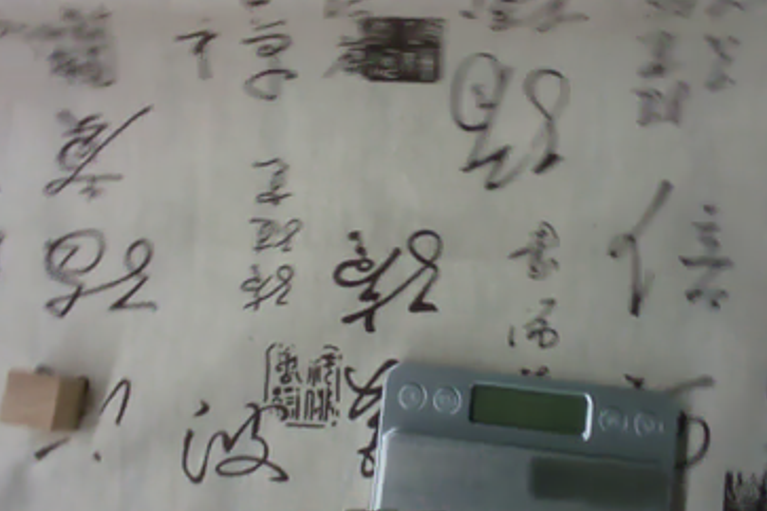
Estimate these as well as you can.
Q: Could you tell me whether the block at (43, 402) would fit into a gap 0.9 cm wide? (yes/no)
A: No.
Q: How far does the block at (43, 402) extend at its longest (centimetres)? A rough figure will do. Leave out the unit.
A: 3
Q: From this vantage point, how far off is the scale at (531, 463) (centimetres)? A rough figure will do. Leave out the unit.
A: 33
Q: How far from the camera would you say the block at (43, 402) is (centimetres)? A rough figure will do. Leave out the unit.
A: 33
